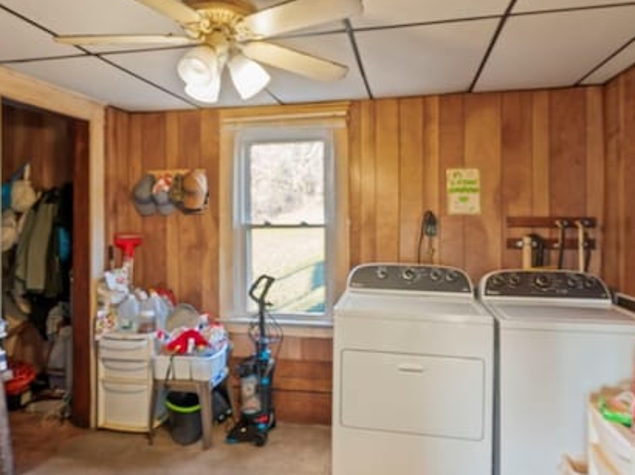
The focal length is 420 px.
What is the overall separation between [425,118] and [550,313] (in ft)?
4.57

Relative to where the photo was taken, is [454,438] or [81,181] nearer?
[454,438]

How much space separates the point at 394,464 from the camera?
2.13 metres

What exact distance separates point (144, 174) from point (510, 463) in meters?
2.90

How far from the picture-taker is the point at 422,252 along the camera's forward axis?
111 inches

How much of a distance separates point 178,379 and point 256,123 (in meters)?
1.79

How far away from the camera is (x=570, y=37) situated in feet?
6.17

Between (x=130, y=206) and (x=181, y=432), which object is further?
(x=130, y=206)

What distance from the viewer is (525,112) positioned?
266 centimetres

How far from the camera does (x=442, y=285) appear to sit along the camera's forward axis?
2.62 m

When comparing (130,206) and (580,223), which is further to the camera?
(130,206)

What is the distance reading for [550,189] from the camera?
8.71 feet

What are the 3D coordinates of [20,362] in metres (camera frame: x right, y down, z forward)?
(-2.40, 1.01, 3.37)

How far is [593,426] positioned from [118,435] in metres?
2.71

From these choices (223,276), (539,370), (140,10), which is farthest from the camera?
(223,276)

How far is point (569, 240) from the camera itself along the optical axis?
104 inches

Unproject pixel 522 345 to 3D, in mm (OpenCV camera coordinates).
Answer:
(963, 508, 2020)

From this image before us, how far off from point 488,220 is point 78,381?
297cm

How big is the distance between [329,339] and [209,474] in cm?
108

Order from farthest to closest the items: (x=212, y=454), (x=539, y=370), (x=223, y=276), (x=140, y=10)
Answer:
(x=223, y=276) → (x=212, y=454) → (x=539, y=370) → (x=140, y=10)

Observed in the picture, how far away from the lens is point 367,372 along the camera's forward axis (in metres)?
2.13

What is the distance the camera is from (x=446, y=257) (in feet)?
9.12

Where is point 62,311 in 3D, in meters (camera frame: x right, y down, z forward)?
(-2.02, 0.58, 3.29)
